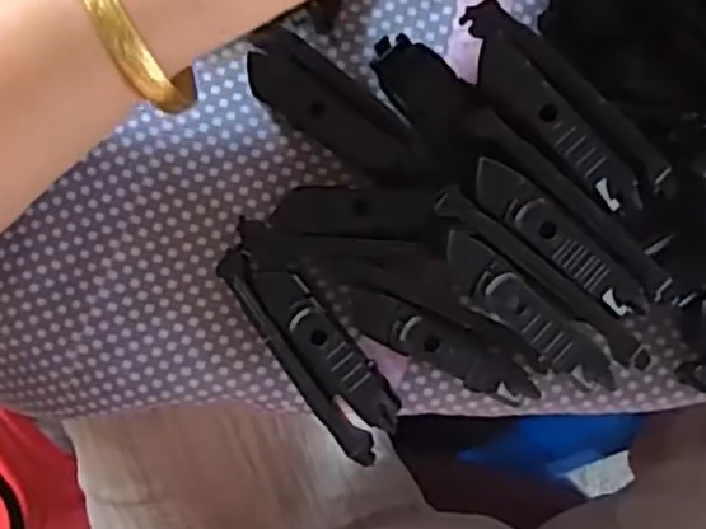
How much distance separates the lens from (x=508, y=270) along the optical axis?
0.250m

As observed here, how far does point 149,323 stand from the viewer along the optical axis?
0.956 ft

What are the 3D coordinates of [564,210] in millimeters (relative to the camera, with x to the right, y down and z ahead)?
(62, -16, 248)

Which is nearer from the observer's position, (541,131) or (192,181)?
(541,131)

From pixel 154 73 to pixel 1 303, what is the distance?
11.7cm

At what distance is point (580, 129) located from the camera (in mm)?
246

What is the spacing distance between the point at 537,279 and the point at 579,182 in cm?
3.1

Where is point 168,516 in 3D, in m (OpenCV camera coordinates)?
(-0.087, 0.120, 0.408)

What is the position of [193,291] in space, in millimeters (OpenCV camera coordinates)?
(-54, 9, 291)

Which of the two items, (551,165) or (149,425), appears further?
(149,425)

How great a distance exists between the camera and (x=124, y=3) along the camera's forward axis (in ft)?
0.705

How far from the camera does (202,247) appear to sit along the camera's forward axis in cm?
29.2

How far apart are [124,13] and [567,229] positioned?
5.31 inches

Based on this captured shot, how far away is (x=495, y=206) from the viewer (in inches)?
9.90

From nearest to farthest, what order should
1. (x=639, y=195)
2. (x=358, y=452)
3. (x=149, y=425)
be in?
(x=639, y=195), (x=358, y=452), (x=149, y=425)

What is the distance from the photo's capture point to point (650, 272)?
0.251 metres

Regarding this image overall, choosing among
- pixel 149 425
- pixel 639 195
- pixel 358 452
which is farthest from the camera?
pixel 149 425

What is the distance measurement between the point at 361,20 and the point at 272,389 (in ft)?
0.427

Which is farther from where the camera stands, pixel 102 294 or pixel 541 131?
pixel 102 294

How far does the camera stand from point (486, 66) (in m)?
0.254

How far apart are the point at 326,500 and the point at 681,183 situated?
0.883 ft

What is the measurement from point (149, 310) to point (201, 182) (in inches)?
1.85

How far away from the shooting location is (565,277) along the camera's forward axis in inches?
9.79
